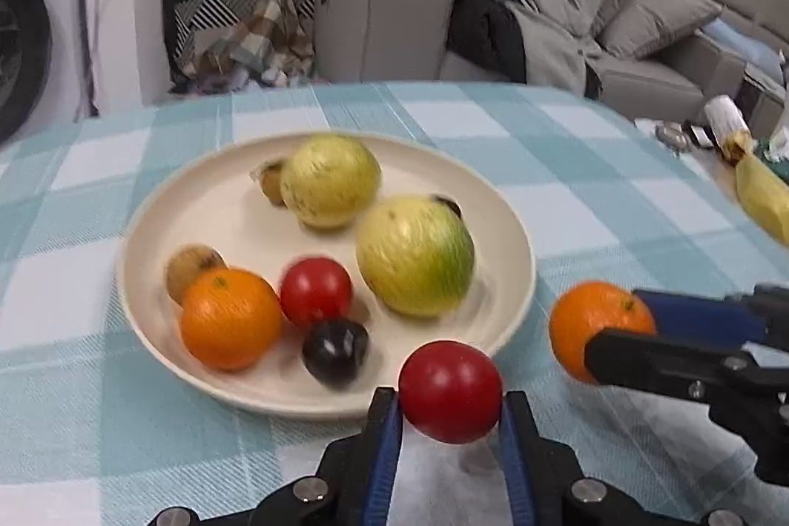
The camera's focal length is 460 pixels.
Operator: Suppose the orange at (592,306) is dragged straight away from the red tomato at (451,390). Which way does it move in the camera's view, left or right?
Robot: Right
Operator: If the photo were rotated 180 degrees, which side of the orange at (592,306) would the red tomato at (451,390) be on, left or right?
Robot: Right
